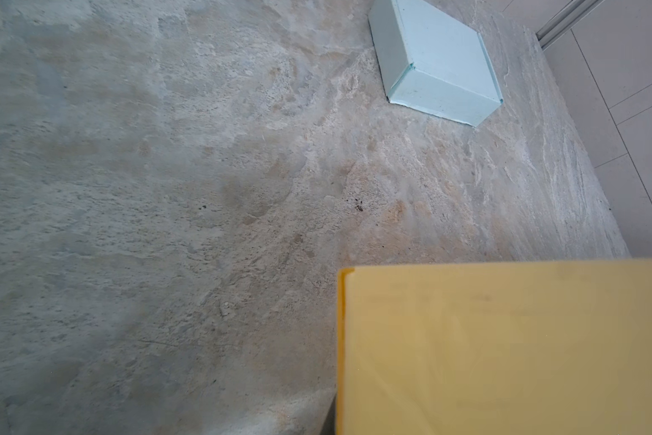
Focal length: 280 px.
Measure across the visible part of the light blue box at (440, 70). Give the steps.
Physical span ≈ 17.2 cm
Opposite edges: (371, 30), (499, 105)
Span in the image = √((499 − 371)² + (105 − 30)²) = 148 px
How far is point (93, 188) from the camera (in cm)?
15.1
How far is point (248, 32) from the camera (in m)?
0.23
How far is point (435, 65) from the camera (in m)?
0.29
